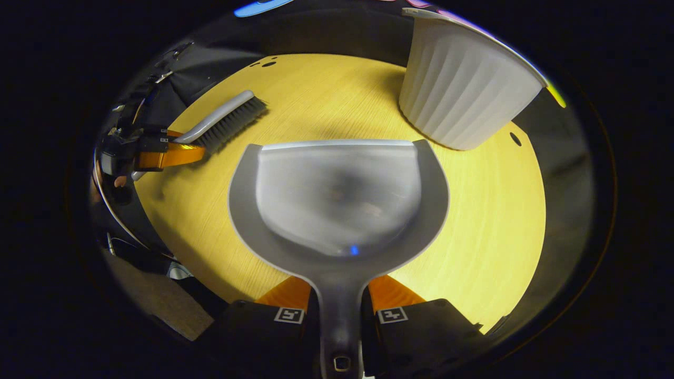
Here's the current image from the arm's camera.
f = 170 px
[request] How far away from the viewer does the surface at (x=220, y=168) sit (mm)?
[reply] about 219 mm
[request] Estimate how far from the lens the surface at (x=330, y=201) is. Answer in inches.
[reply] about 6.6 in
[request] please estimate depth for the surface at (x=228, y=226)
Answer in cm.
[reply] about 18.9 cm
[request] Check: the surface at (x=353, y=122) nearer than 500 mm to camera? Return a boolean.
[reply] true
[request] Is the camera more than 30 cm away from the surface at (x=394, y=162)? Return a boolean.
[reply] false
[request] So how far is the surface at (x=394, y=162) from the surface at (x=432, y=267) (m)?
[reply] about 0.153 m
